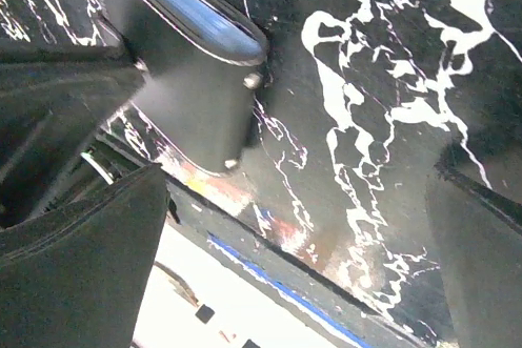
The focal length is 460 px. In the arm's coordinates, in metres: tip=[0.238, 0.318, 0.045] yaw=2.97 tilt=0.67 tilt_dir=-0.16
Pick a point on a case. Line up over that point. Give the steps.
Case: pixel (196, 79)
Where the gripper would land: (344, 115)
Offset right in the picture ≈ -0.062 m
Offset up in the picture ≈ -0.008 m, after correcting for the viewing angle (in raw pixels, the point is above the landing spot)
Picture right, in the arm's axes = (cos(yaw), sin(yaw)) = (cos(2.97), sin(2.97)) = (-0.985, 0.171)
Picture up, in the arm's axes = (-sin(yaw), cos(yaw)) = (-0.171, -0.985)
Move = offset right × picture right + offset up × picture up = -0.062 × (-0.985, 0.171) + (-0.008) × (-0.171, -0.985) = (0.062, -0.003) m
New position = tip + move = (0.238, 0.318) + (0.062, -0.003) = (0.300, 0.315) m
Distance to move = √(0.062² + (-0.003)²) = 0.062 m
Lined up before the move (within 0.02 m)? 0.062 ≥ 0.02, so no
